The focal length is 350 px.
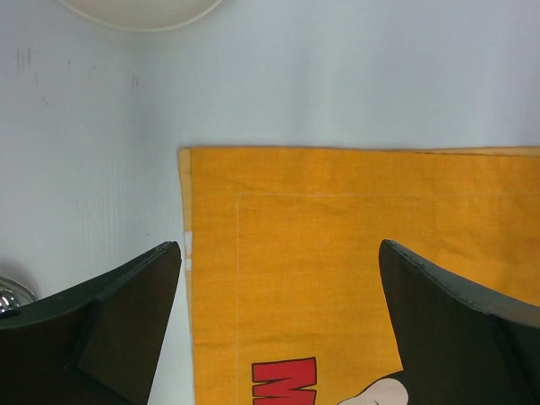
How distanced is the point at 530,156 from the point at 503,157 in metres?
0.038

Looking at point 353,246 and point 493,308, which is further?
point 353,246

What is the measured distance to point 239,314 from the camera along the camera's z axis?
379 mm

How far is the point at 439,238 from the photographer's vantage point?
15.83 inches

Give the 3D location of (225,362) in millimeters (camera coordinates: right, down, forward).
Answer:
(-50, 177, 386)

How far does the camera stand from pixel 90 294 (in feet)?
0.296

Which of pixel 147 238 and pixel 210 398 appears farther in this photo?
pixel 210 398

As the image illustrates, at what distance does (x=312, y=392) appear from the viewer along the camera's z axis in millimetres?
409

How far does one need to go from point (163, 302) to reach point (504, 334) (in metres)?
0.107

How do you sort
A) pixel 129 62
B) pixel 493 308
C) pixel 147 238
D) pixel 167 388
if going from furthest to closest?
pixel 167 388, pixel 147 238, pixel 129 62, pixel 493 308

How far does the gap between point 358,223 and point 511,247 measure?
20.7cm

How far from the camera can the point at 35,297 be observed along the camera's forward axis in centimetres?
34.5

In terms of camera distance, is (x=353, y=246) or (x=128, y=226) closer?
(x=128, y=226)

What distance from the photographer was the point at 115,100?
0.325 m

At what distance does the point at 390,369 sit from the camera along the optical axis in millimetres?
423

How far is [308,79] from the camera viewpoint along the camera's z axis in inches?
13.76

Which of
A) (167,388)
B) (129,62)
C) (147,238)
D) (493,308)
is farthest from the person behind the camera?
(167,388)

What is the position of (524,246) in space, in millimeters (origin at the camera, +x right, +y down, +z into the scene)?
(316, 55, 425)

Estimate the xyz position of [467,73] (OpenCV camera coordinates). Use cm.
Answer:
(21.5, -14.1, 37.5)

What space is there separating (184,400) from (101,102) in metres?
0.327

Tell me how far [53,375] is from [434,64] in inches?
16.22

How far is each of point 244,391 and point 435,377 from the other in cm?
35.4

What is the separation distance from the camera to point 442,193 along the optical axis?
0.394 metres
